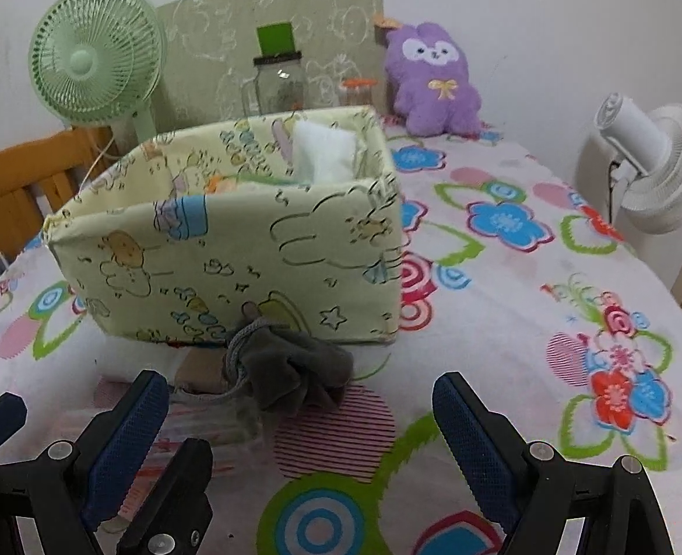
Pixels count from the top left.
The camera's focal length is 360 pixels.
The point at (576, 134) vs the point at (556, 291), which is nearer the lens?

The point at (556, 291)

What's the distance from my viewpoint to the point at (284, 382) (centimetres)?

13.9 centimetres

Can you measure the point at (284, 382) to the point at (60, 98) (centimetres)?

50.3 centimetres

Please report the distance between the lens and the point at (94, 173). [centimetres]

58.9 centimetres

The point at (576, 134) from the point at (94, 173), distance (centimetres)?

103.4 centimetres

I need to know which is nearer the camera, the point at (116, 300) or the point at (273, 100).

The point at (116, 300)

how far apart the point at (556, 291) and the point at (116, 300)
[centimetres]

28.4 centimetres

Has the point at (60, 98) got more than 20 centimetres of space between it and the camera?

Yep

